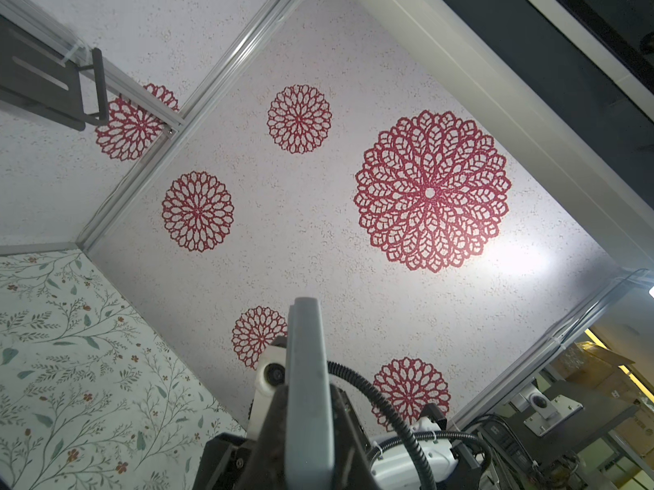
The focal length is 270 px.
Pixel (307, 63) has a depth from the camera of 70.9cm.
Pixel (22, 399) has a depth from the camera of 37.9cm.
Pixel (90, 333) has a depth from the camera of 54.0cm.
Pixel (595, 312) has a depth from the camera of 71.3cm.
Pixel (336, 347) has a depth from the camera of 75.3cm.
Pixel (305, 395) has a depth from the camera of 7.0cm.
